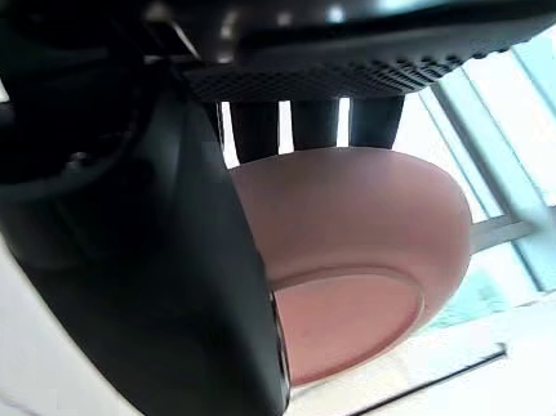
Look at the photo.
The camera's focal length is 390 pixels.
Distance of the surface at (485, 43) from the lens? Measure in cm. It's roughly 6.0 cm from the lens.
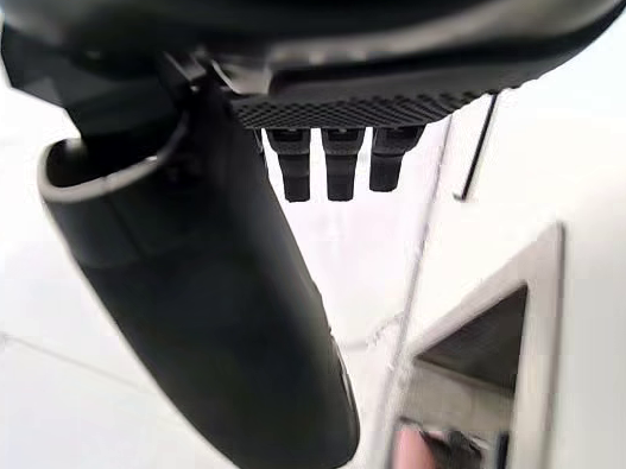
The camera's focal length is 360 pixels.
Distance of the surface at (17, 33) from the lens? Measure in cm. It's roughly 4.6 cm from the lens.
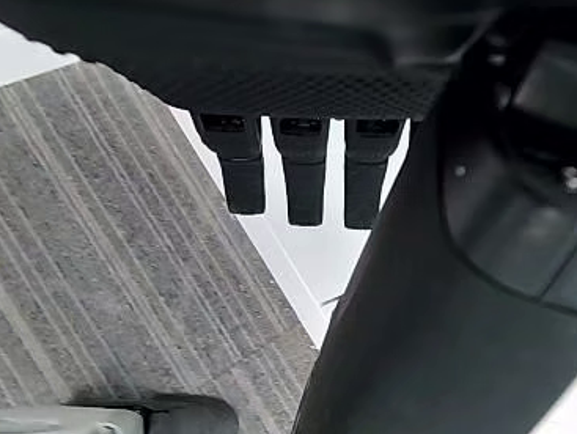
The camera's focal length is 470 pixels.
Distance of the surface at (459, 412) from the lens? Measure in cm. It's roughly 5.1 cm from the lens.
